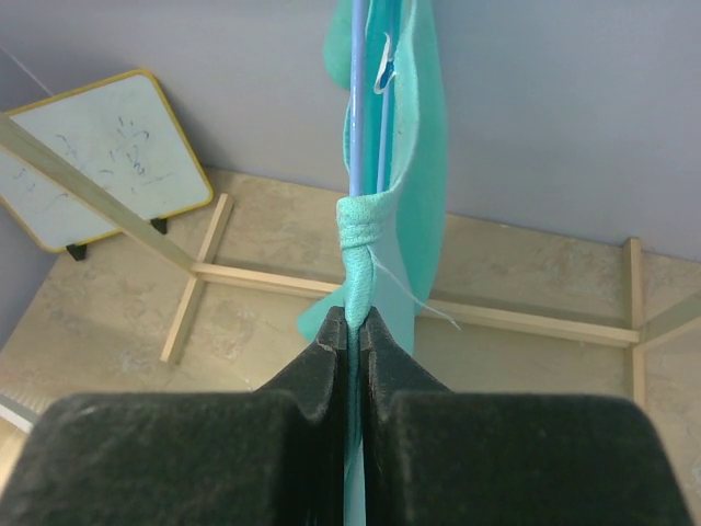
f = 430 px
[request] Do you think pixel (160, 156) or pixel (561, 309) is closer to the camera?
[reply] Pixel (561, 309), by the look of it.
[request] Determine whether pixel (569, 121) is located at a distance greater than 0.75 m from the camera.
[reply] no
[request] distance from camera to pixel (264, 27)? In metres, please.
[reply] 0.447 m, roughly.
[request] Please give distance of pixel (181, 256) from pixel (160, 156). In metres, please.
[reply] The distance is about 0.171 m.
[request] how about pixel (337, 185), is it farther than 1 m from the camera
[reply] no
[request] How far does the camera sit from pixel (181, 256)? In metres, please.
[reply] The depth is 0.591 m.
